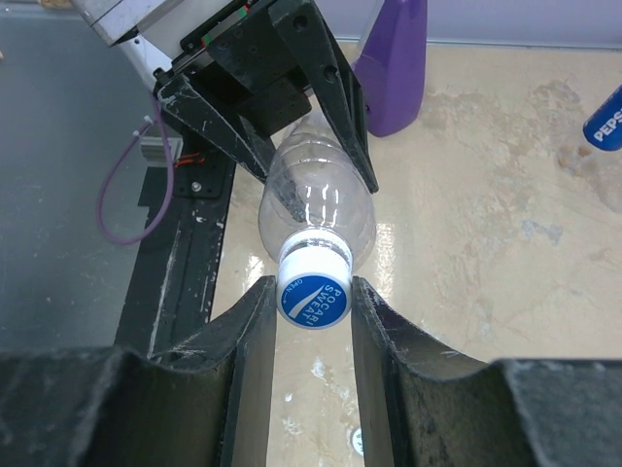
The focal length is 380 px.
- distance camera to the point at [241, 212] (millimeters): 542
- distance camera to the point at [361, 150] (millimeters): 238
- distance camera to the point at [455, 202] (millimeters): 543
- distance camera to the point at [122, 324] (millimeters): 476
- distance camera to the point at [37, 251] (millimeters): 517
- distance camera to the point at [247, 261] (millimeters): 513
